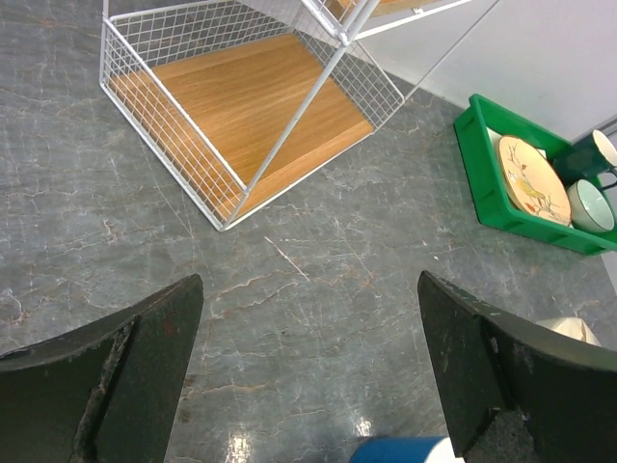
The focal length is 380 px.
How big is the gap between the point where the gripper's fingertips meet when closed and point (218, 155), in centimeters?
20.4

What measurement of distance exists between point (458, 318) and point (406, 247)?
16.39 inches

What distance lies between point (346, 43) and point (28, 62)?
338 millimetres

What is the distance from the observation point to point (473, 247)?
579 mm

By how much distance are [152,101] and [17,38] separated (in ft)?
0.432

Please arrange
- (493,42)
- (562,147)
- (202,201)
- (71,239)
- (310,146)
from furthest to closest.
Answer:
1. (562,147)
2. (493,42)
3. (310,146)
4. (202,201)
5. (71,239)

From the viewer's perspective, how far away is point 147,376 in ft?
0.350

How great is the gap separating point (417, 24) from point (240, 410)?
62.6 centimetres

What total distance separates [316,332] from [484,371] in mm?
318

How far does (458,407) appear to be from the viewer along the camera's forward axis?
102mm

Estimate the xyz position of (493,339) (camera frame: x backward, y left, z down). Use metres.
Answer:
(-0.079, -0.038, 0.022)

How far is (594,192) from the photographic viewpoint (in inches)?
29.33

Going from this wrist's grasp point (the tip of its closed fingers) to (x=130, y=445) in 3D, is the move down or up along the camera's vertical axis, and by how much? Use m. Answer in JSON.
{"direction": "down", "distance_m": 0.037}

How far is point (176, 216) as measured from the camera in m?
0.366

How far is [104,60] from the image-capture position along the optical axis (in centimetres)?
35.8

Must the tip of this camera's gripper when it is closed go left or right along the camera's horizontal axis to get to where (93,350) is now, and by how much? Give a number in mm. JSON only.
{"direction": "left", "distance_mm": 48}

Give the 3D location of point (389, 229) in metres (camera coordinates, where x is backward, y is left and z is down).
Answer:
(-0.505, -0.101, -0.005)

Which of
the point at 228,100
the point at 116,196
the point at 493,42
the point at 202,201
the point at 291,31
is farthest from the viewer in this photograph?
the point at 493,42

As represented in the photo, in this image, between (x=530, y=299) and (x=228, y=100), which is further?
(x=530, y=299)

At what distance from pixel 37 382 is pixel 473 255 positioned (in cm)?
58.2

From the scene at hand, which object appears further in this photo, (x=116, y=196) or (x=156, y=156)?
(x=156, y=156)

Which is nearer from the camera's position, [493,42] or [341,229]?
[341,229]

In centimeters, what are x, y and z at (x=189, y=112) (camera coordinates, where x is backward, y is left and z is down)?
(-40.8, 13.5, -13.1)

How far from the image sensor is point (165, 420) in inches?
4.60

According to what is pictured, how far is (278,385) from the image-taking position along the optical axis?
0.347 metres

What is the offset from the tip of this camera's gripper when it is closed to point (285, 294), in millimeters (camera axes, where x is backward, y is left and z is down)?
(-240, 27, 45)

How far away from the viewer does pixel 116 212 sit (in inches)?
13.36
